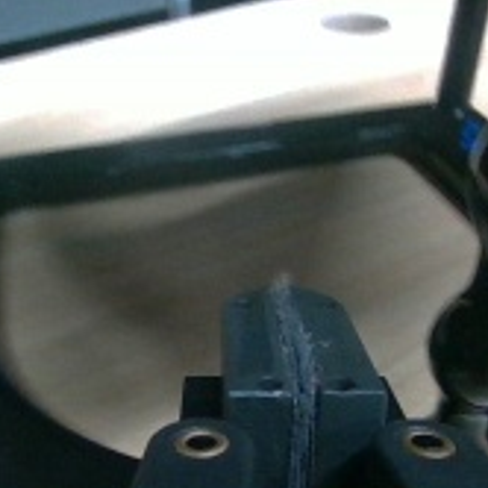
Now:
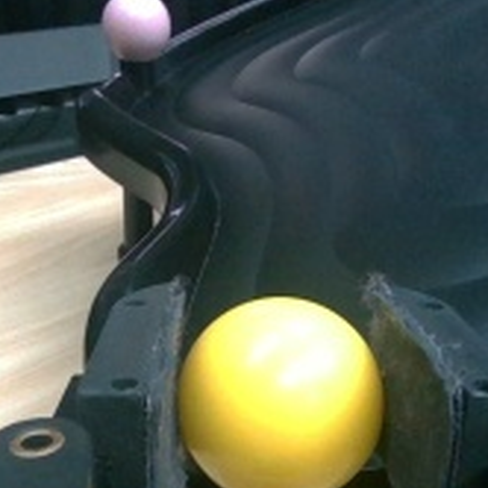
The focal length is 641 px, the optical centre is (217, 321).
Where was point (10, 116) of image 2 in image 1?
hidden
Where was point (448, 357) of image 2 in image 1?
on the gripper
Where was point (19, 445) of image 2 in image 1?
on the gripper
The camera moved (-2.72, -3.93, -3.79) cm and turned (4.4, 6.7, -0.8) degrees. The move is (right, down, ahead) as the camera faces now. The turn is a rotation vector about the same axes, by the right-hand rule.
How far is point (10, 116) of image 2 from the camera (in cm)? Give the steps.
In image 1: hidden, so can't triangulate
Estimated depth ≈ 210.0 cm
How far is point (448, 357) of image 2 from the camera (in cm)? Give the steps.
In image 1: it moves with the camera, so can't triangulate
Estimated depth ≈ 7.5 cm
